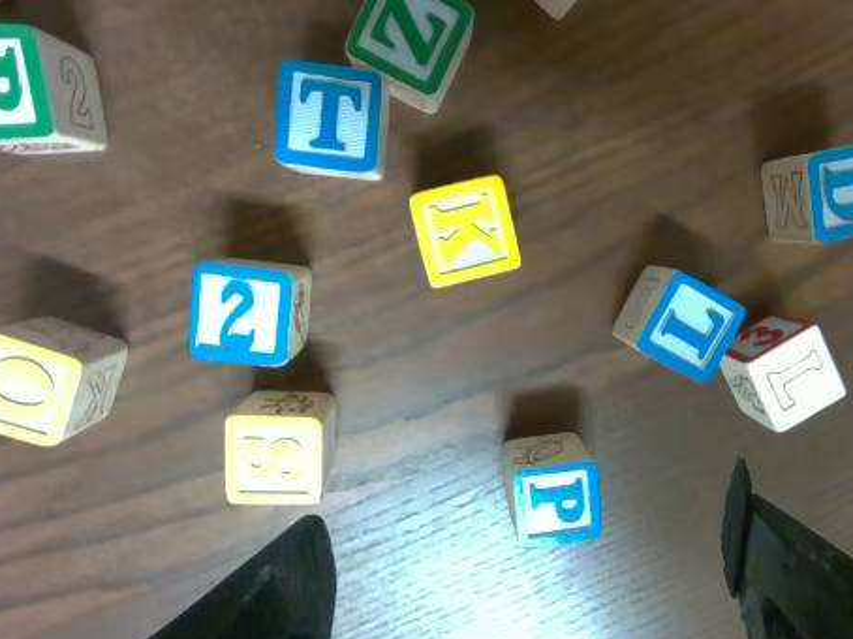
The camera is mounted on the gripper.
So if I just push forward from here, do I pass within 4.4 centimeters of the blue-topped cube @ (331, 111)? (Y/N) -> N
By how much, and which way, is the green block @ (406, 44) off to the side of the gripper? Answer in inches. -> 1.3 inches left
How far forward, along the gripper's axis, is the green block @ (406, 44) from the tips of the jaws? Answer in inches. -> 5.2 inches
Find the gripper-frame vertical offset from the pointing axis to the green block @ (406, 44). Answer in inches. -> 3.0 inches up
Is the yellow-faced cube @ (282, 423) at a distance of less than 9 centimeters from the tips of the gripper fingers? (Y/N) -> N
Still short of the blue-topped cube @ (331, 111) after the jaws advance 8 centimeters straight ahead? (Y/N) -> Y
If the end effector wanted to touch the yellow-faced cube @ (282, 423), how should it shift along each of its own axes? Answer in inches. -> 3.0 inches left, 1.5 inches down, 3.8 inches forward
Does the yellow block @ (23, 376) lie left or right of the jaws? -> left
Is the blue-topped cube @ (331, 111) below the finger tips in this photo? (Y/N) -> N
